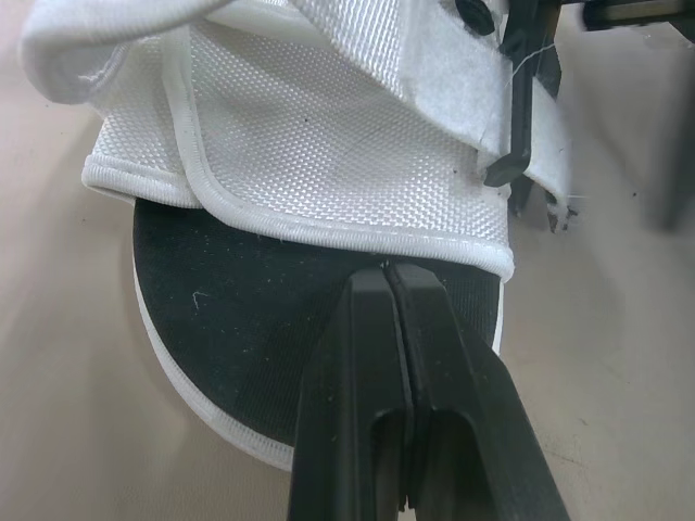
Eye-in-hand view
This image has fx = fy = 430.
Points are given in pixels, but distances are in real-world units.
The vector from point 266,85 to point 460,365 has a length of 3.5 inches.
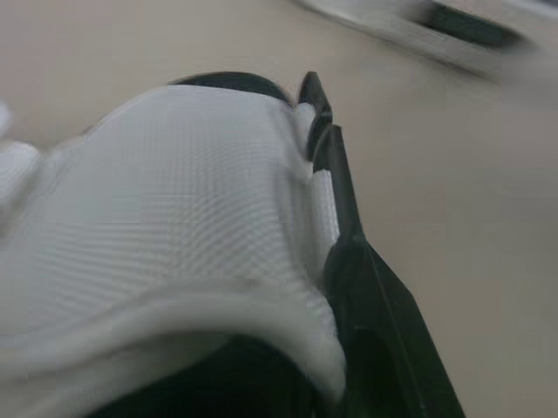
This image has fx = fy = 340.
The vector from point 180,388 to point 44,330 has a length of 1.2 inches.
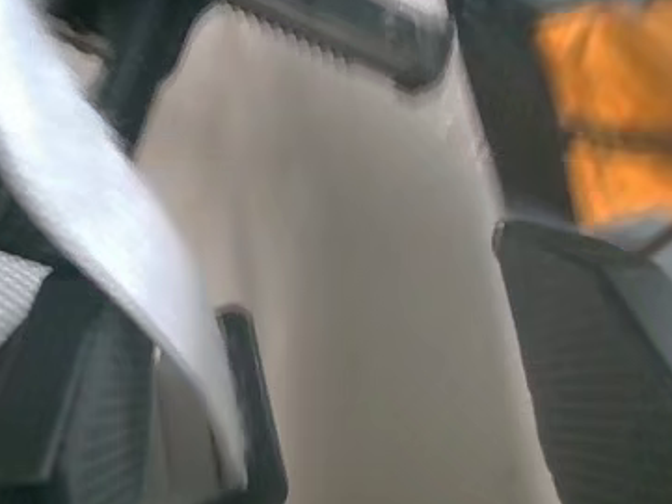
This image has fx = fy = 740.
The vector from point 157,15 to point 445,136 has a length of 7.1 inches.
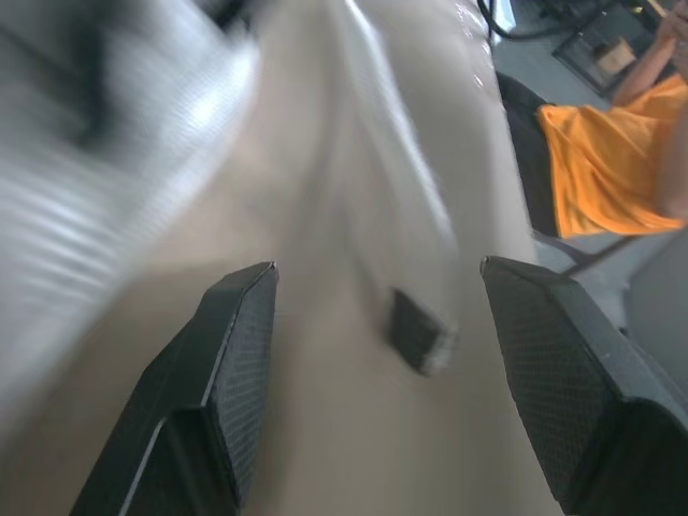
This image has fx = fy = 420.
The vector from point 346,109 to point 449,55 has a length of 4.8 inches.
